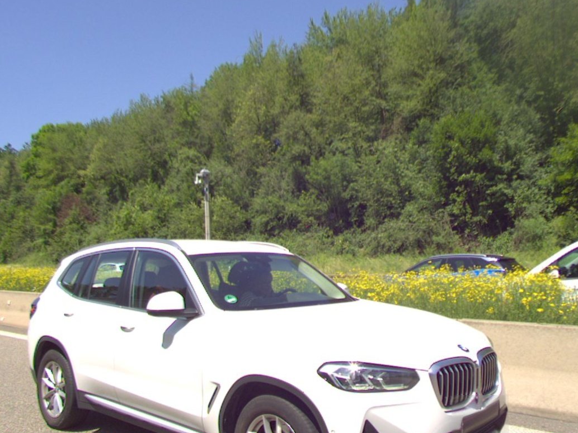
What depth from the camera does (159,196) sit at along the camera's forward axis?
6290 centimetres

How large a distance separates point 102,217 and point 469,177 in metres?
55.5

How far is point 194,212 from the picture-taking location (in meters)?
50.0

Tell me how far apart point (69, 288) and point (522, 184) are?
32.5 meters

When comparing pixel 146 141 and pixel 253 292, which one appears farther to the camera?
pixel 146 141

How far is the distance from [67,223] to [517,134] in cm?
6310

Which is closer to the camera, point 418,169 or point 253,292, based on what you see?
point 253,292

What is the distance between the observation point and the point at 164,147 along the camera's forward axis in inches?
2900

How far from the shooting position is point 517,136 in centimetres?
3371

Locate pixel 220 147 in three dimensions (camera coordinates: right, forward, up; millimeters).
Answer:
(-8448, 70352, 8254)

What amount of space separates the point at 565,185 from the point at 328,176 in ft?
58.1

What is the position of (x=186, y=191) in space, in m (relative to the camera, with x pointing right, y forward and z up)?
(-10.33, 57.26, 2.40)

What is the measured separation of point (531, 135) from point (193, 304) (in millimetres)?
35360

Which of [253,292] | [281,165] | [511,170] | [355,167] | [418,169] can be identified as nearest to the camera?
[253,292]

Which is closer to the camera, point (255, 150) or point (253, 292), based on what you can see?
point (253, 292)

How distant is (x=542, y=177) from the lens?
33715 millimetres

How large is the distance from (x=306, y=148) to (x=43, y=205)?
5006 centimetres

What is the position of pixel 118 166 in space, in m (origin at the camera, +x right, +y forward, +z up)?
(-24.24, 81.36, 6.83)

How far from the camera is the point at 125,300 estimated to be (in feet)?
14.9

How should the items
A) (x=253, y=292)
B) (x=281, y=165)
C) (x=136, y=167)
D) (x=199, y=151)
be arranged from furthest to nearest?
(x=136, y=167) → (x=199, y=151) → (x=281, y=165) → (x=253, y=292)

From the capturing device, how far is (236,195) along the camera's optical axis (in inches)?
2052

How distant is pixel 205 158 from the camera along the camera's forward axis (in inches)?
2453

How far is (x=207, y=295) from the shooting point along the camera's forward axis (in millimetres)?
4977
